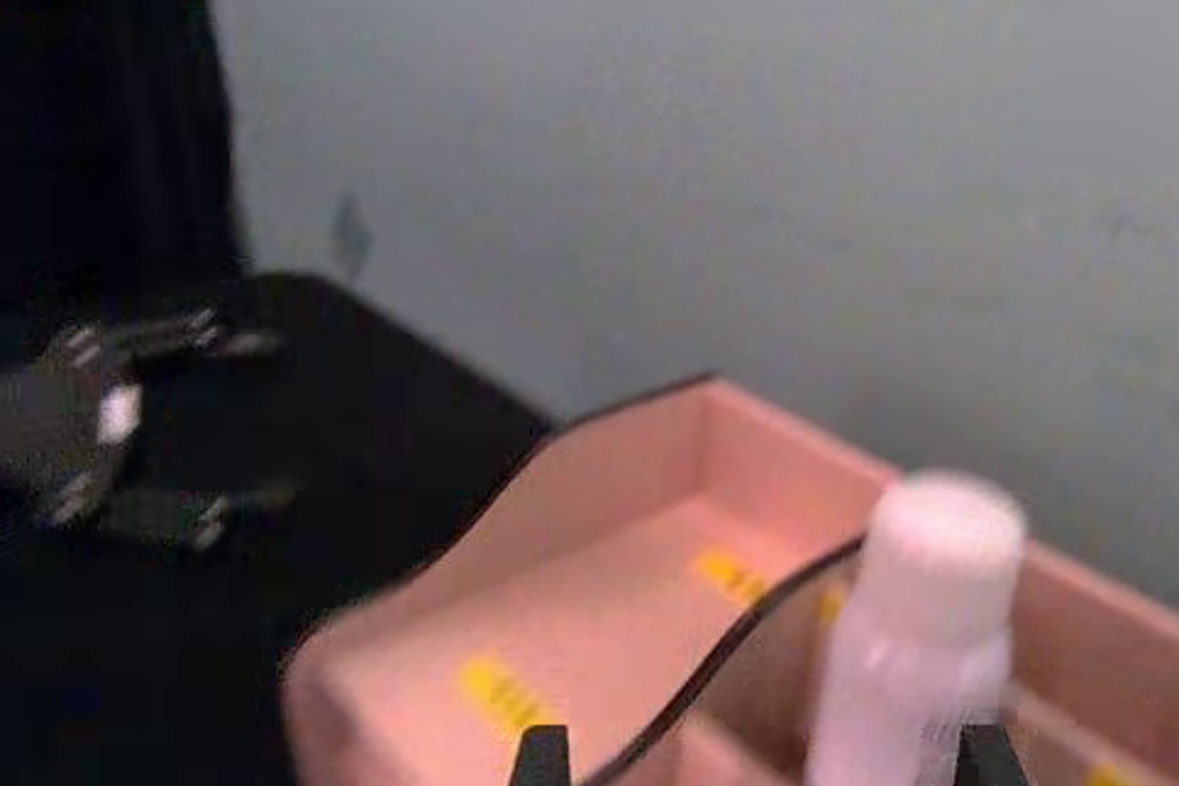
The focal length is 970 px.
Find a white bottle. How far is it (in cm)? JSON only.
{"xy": [916, 670], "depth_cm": 22.1}
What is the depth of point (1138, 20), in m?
0.323
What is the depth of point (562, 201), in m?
0.575
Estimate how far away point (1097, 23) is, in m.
0.332
